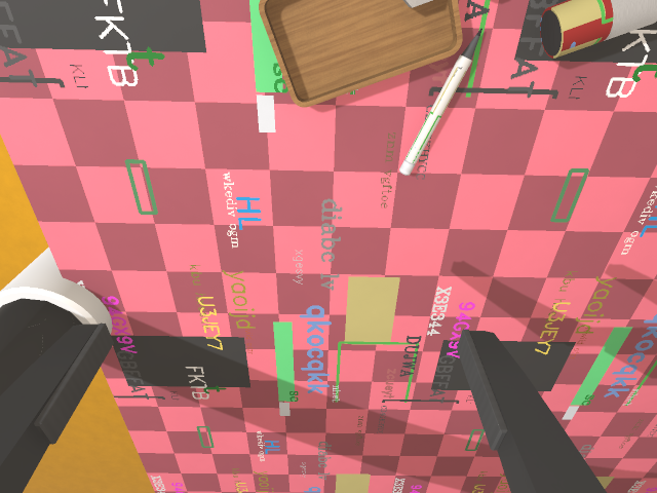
### Sideways adjustment for the tray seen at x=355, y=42? Measure in inches. Roughly is fine. Tell me briefly.
Probably 1 inch to the right.

### side-to-side offset of the pen from fingertips
Measure in inches. Roughly is fine. Tell me briefly.
For the pen: 3 inches to the right.

### Along the approach direction, how far is the pen past the fingertips? Measure in inches. Roughly is fine. Tell me briefly.
7 inches more.

### Is point x=306, y=194 or point x=564, y=244 nearer my end effector? Answer in a sentence.
The closer one is point x=306, y=194.

### Sideways distance, fingertips to the battery? Measure in inches. Roughly is fine. Answer in a sentence.
I'd say 6 inches to the right.

### Are the gripper fingertips closer than 3.8 inches to point x=171, y=95?
no

### Still short of the battery after the jaws advance 3.4 inches straight ahead?
yes

